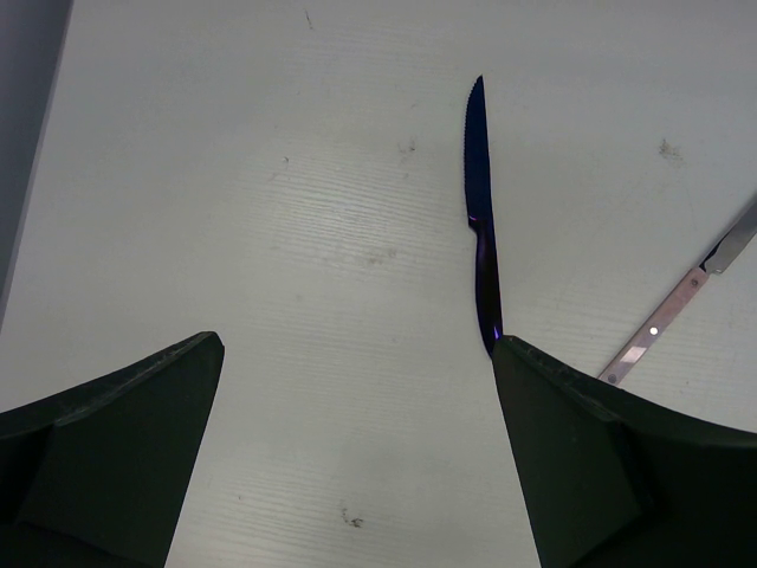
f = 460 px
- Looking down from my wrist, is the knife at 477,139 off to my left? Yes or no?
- No.
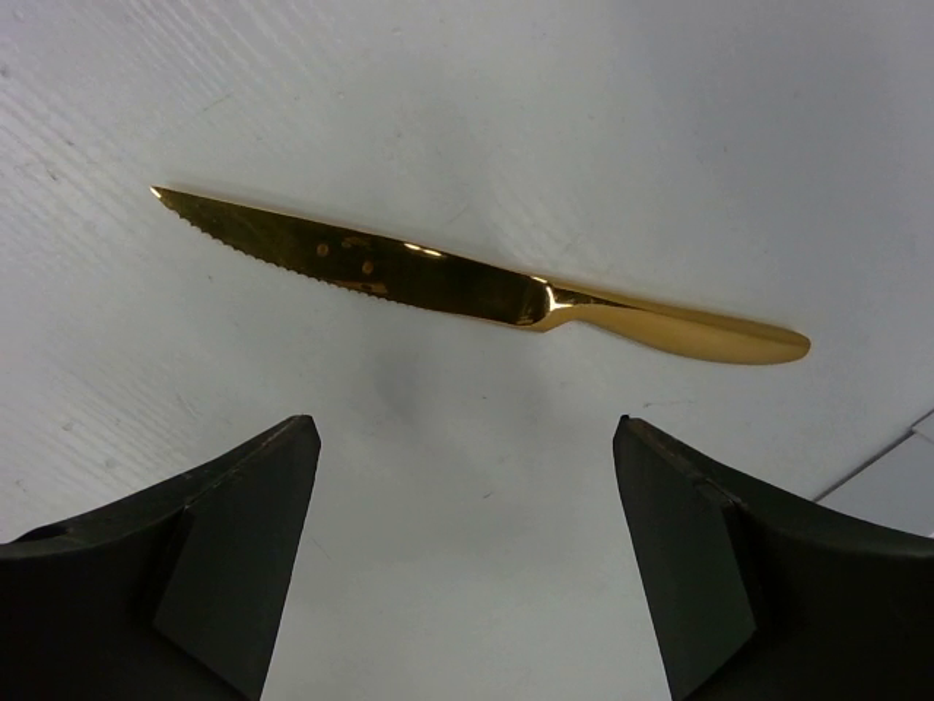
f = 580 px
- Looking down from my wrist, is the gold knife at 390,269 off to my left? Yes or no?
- Yes.
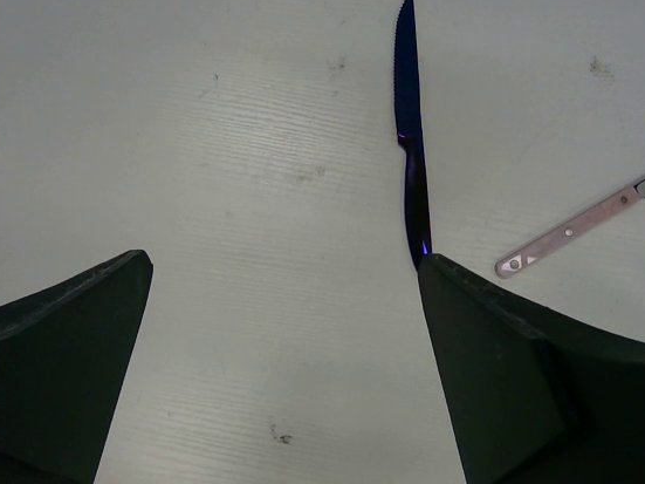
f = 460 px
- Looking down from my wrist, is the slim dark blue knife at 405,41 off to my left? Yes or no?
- No.
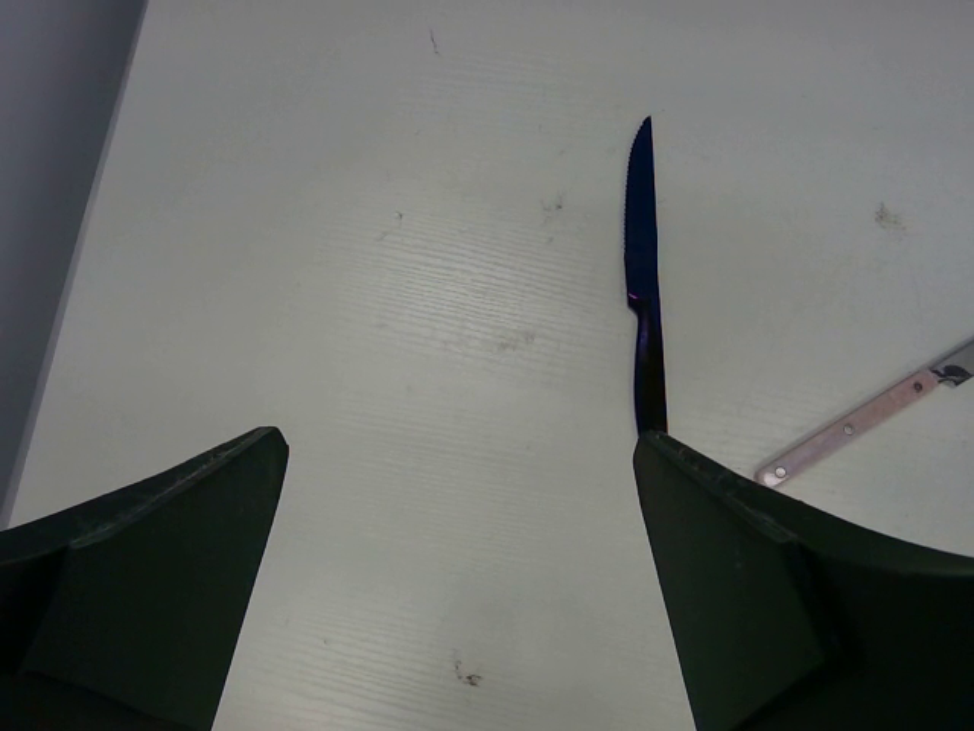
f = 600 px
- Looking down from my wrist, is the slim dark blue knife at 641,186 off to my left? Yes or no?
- No.
